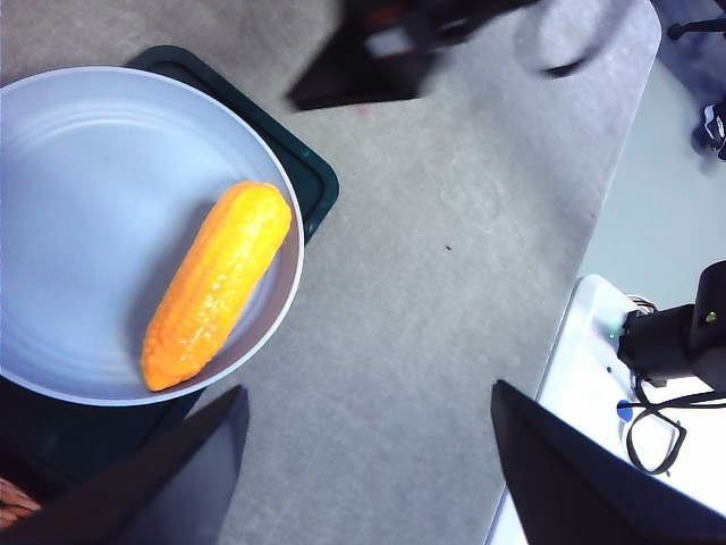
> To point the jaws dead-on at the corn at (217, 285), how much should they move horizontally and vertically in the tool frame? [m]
left 0.088 metres; down 0.038 metres
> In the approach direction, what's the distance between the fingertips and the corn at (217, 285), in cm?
16.6 centimetres
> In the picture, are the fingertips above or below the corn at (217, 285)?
below
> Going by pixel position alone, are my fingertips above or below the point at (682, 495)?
above
